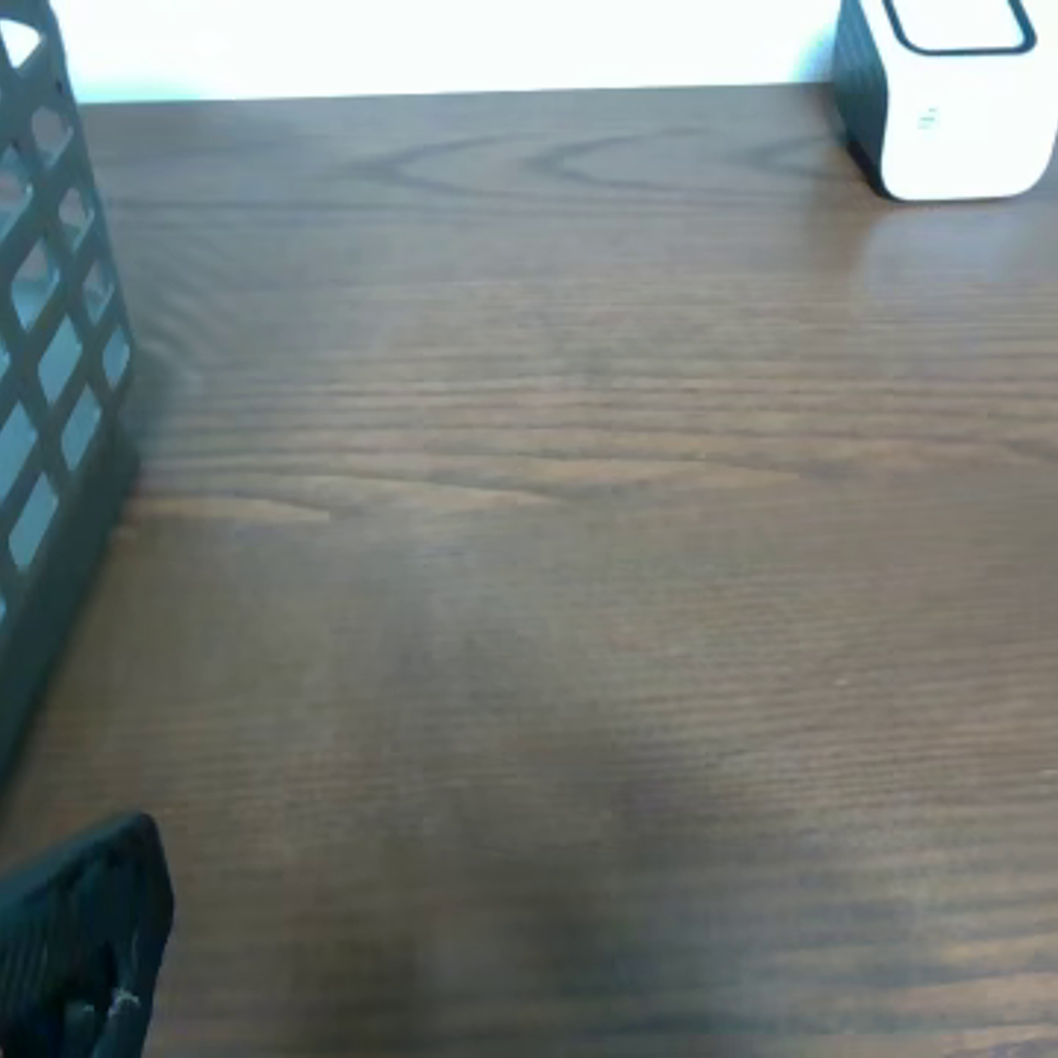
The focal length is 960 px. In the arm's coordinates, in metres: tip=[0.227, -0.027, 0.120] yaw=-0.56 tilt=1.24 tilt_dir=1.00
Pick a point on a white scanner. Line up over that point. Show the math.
White scanner: pixel (947, 74)
Where the gripper would land: below the image
Error right in the image ≈ 0.149 m
Error up in the image ≈ 0.406 m
Image right, in the arm's axes = (cos(yaw), sin(yaw)) = (cos(-0.56), sin(-0.56)) = (0.847, -0.531)
Image up, in the arm's axes = (-sin(yaw), cos(yaw)) = (0.531, 0.847)
Move = error right × image right + error up × image up = 0.149 × (0.847, -0.531) + 0.406 × (0.531, 0.847) = (0.342, 0.265) m
New position = tip + move = (0.227, -0.027) + (0.342, 0.265) = (0.569, 0.238) m
Length of the move = √(0.342² + 0.265²) = 0.433 m
Lined up before moving (within 0.02 m)? 0.433 ≥ 0.02, so no
